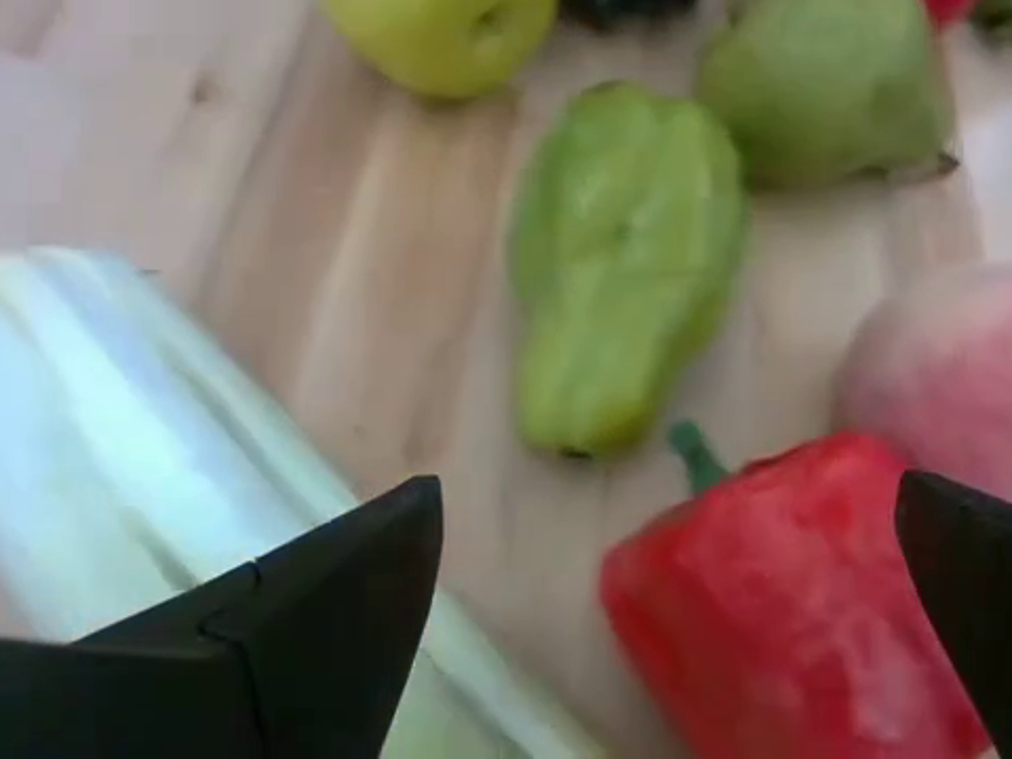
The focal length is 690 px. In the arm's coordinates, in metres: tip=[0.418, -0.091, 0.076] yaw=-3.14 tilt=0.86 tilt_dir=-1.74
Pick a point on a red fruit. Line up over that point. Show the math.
Red fruit: pixel (757, 591)
Spot straight below the gripper: (622, 561)
Gap right in the image ~ 0.022 m
Gap up in the image ~ -0.009 m
Image right, in the arm's axes = (cos(yaw), sin(yaw)) = (cos(-3.14), sin(-3.14)) = (-1.000, -0.002)
Image up, in the arm's axes = (-sin(yaw), cos(yaw)) = (0.002, -1.000)
Move = gap right * image right + gap up * image up = 0.022 * (-1.000, -0.002) + (-0.009) * (0.002, -1.000) = (-0.022, 0.009) m
Goal = tip + move = (0.418, -0.091) + (-0.022, 0.009) = (0.396, -0.082) m
Distance to move = sqrt((-0.022)**2 + 0.009**2) = 0.024 m
Lined up to begin with (within 0.02 m)? 0.024 >= 0.02, so no
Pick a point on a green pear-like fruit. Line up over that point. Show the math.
Green pear-like fruit: pixel (627, 243)
Spot straight below the gripper: (622, 561)
Gap right in the image ~ 0.000 m
Gap up in the image ~ 0.077 m
Image right, in the arm's axes = (cos(yaw), sin(yaw)) = (cos(-3.14), sin(-3.14)) = (-1.000, -0.002)
Image up, in the arm's axes = (-sin(yaw), cos(yaw)) = (0.002, -1.000)
Move = gap right * image right + gap up * image up = 0.000 * (-1.000, -0.002) + 0.077 * (0.002, -1.000) = (0.000, -0.077) m
Goal = tip + move = (0.418, -0.091) + (0.000, -0.077) = (0.418, -0.168) m
Distance to move = sqrt(0.000**2 + (-0.077)**2) = 0.077 m
Lined up to begin with (within 0.02 m)? 0.077 >= 0.02, so no
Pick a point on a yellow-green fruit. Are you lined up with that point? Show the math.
Yellow-green fruit: pixel (448, 45)
Spot straight below the gripper: (622, 561)
Gap right in the image ~ -0.053 m
Gap up in the image ~ 0.151 m
Image right, in the arm's axes = (cos(yaw), sin(yaw)) = (cos(-3.14), sin(-3.14)) = (-1.000, -0.002)
Image up, in the arm's axes = (-sin(yaw), cos(yaw)) = (0.002, -1.000)
Move = gap right * image right + gap up * image up = -0.053 * (-1.000, -0.002) + 0.151 * (0.002, -1.000) = (0.053, -0.151) m
Goal = tip + move = (0.418, -0.091) + (0.053, -0.151) = (0.471, -0.242) m
Distance to move = sqrt(0.053**2 + (-0.151)**2) = 0.160 m
Lined up (within 0.02 m)? 0.160 >= 0.02, so no
